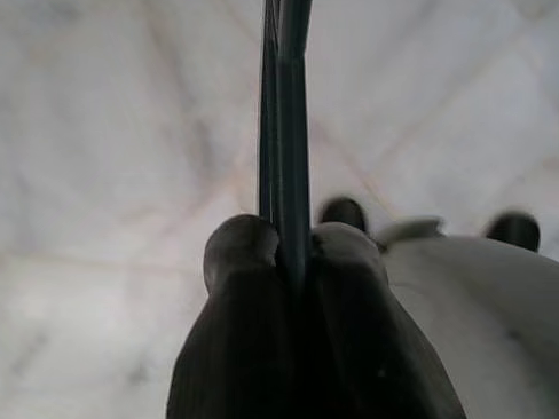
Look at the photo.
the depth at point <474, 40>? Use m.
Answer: 0.617 m
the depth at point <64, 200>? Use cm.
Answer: 64.4 cm
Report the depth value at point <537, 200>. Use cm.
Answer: 63.0 cm
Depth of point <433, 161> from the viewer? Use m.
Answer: 0.629 m
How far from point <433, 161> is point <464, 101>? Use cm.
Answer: 8.7 cm
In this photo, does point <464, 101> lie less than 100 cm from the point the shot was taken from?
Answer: Yes
